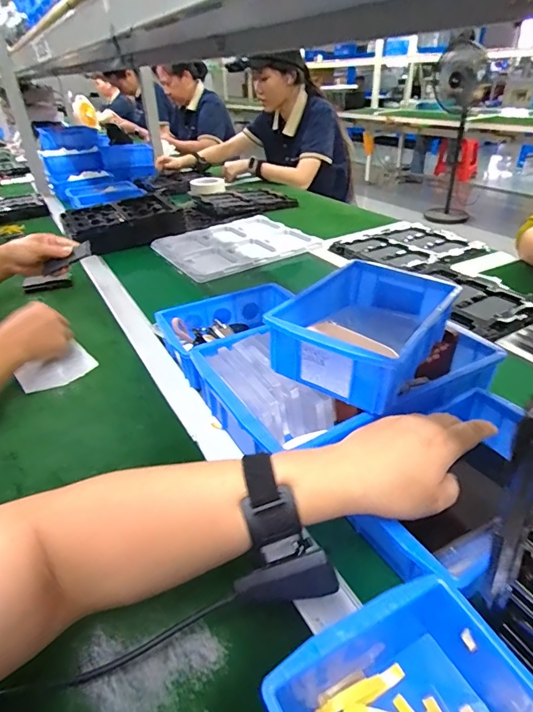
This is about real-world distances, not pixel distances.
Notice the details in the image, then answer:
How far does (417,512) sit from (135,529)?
0.622 ft

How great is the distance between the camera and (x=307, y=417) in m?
0.474

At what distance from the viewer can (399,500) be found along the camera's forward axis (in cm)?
29.3

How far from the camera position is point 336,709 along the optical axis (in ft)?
0.874

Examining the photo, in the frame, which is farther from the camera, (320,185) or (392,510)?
(320,185)

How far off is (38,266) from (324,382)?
0.617 m

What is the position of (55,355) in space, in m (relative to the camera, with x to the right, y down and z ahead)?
(-0.308, 0.000, 0.627)

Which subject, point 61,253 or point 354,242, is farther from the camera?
point 354,242

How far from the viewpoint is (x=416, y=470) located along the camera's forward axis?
0.299 meters

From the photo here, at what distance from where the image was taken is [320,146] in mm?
1653

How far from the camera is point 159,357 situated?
84.5 centimetres

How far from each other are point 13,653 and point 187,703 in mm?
113

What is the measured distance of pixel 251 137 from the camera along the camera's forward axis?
6.006ft

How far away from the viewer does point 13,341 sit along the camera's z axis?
573 millimetres

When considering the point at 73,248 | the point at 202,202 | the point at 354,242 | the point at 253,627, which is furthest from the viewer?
the point at 202,202

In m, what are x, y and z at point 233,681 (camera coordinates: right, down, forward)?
(-0.022, 0.217, 0.287)

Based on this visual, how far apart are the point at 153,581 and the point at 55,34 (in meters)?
0.820

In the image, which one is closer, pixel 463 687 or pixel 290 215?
pixel 463 687

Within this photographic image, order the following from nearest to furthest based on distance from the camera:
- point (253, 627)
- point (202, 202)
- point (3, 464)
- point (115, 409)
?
point (253, 627), point (3, 464), point (115, 409), point (202, 202)

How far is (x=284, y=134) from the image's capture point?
5.672 ft

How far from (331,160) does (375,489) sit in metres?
1.619

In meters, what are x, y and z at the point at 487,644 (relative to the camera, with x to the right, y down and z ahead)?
(0.147, 0.191, 0.286)

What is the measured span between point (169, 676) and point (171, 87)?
2867 mm
